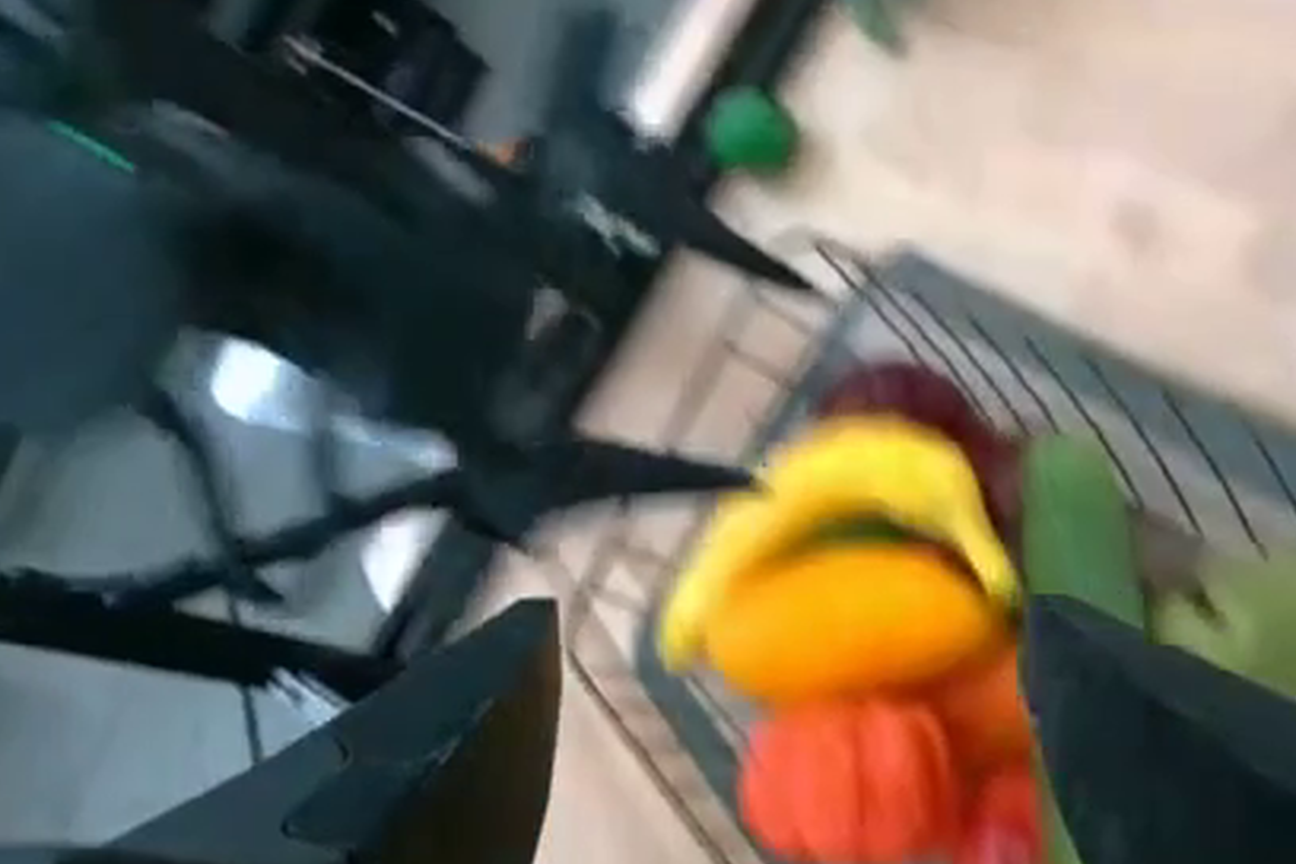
Judging by the image, how wide do you think the green ball is?

about 2.3 inches

Please report the distance between the lens and the cucumber seen at column 1078, row 513.

about 13.4 inches

